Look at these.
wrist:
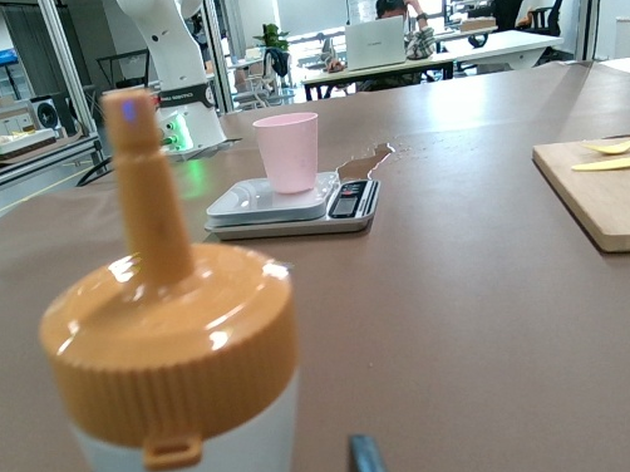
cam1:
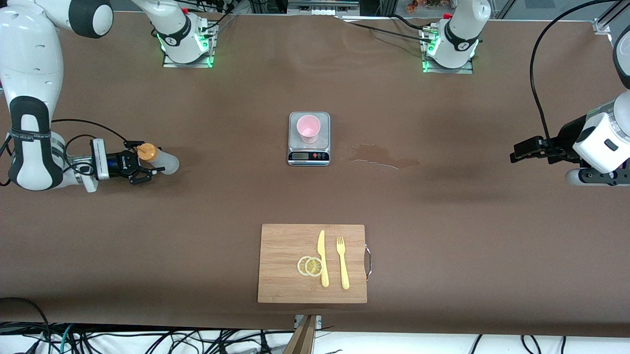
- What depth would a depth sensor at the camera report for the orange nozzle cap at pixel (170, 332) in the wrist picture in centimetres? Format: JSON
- {"result_cm": 9.3}
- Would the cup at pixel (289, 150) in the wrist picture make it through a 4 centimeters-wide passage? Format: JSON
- {"result": false}
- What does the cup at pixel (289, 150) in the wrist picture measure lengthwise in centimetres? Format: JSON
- {"result_cm": 10.0}
